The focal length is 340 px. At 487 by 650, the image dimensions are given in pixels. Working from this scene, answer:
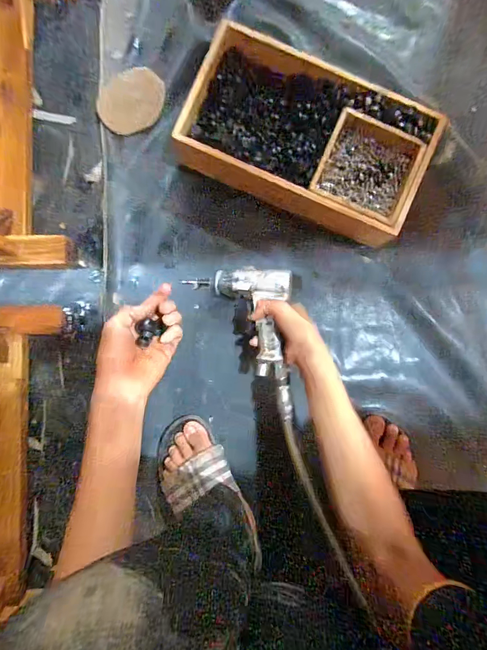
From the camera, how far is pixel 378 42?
591 millimetres

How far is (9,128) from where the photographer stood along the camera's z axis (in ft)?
1.78

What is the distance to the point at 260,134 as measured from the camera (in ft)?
1.79

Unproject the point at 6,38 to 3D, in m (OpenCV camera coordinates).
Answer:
(-0.381, -0.461, 0.546)

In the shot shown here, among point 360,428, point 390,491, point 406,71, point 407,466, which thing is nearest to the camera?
point 390,491

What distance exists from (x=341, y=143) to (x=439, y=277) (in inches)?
10.88

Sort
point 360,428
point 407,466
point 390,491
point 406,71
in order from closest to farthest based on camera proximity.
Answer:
point 390,491 → point 360,428 → point 407,466 → point 406,71

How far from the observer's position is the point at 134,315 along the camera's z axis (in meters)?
0.40

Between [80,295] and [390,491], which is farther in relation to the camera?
[80,295]

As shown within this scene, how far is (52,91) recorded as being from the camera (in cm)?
59.3

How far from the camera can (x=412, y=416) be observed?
57.6cm

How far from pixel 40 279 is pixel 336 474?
0.53 metres

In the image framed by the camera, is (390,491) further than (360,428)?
No

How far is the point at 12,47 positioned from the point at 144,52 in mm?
208

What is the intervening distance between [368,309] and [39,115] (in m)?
0.65

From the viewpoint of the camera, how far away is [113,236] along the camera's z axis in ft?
1.83

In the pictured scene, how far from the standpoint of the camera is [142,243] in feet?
1.88

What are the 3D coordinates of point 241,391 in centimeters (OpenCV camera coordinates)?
(-0.3, 11.3, 57.6)

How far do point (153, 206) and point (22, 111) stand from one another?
10.21 inches

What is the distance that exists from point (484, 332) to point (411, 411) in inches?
7.13

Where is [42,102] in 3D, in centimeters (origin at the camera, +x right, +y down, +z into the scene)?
(-34.5, -38.0, 58.0)

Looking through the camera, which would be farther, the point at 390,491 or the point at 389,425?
the point at 389,425

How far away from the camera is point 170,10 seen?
58.4cm
